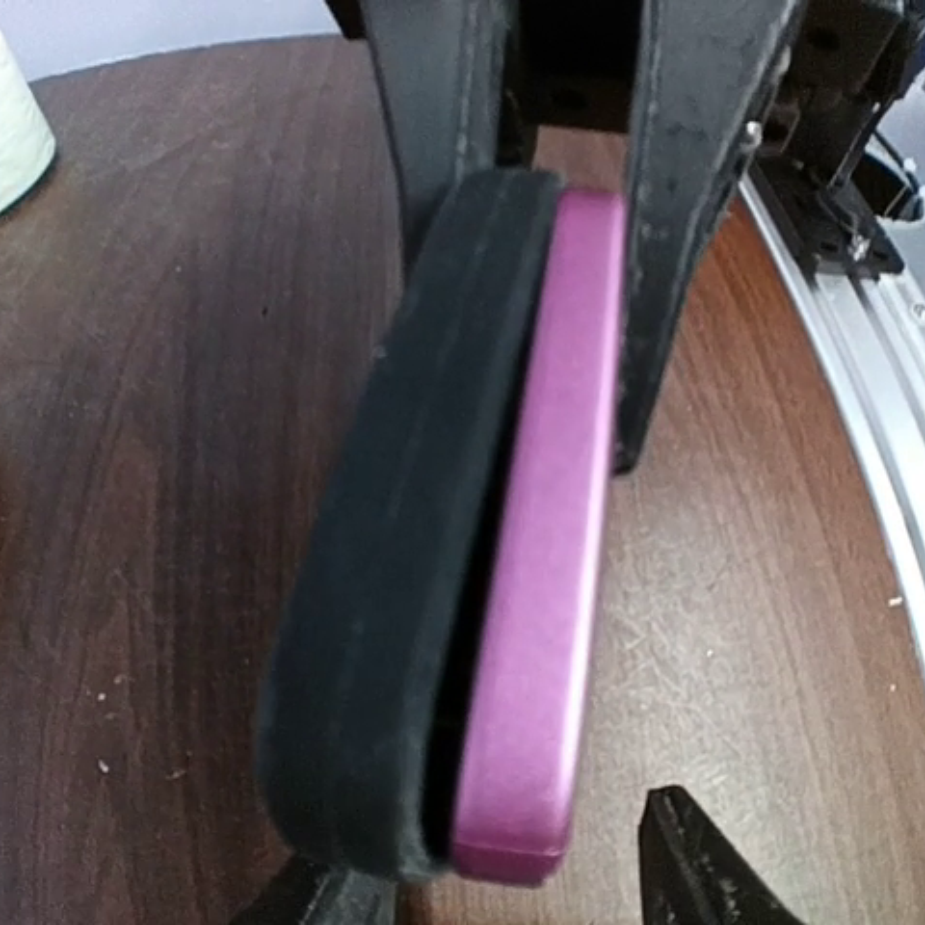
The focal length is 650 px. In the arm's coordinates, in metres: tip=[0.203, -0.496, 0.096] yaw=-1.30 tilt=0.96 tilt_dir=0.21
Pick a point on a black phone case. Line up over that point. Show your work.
Black phone case: at (361, 702)
Where the gripper would land: (519, 818)
Gap right in the picture: about -0.016 m
Gap up in the picture: about 0.006 m
Picture right, in the arm's axes = (cos(yaw), sin(yaw)) = (cos(-1.30), sin(-1.30)) = (0.267, -0.964)
Picture up, in the arm's axes = (-sin(yaw), cos(yaw)) = (0.964, 0.267)
Move = gap right * picture right + gap up * picture up = -0.016 * (0.267, -0.964) + 0.006 * (0.964, 0.267) = (0.002, 0.017) m
Target = tip + move = (0.203, -0.496) + (0.002, 0.017) = (0.205, -0.479) m
Distance to move = sqrt(0.002^2 + 0.017^2) = 0.017 m
Lined up to begin with (within 0.02 m)? 0.017 < 0.02, so yes
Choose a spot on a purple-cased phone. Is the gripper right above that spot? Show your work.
Purple-cased phone: at (523, 731)
Where the gripper would land: (519, 818)
Gap right in the picture: about -0.006 m
Gap up in the picture: about 0.005 m
Picture right, in the arm's axes = (cos(yaw), sin(yaw)) = (cos(-1.30), sin(-1.30)) = (0.267, -0.964)
Picture up, in the arm's axes = (-sin(yaw), cos(yaw)) = (0.964, 0.267)
Move = gap right * picture right + gap up * picture up = -0.006 * (0.267, -0.964) + 0.005 * (0.964, 0.267) = (0.003, 0.007) m
Target = tip + move = (0.203, -0.496) + (0.003, 0.007) = (0.206, -0.489) m
Distance to move = sqrt(0.003^2 + 0.007^2) = 0.008 m
Lined up (within 0.02 m)? 0.008 < 0.02, so yes
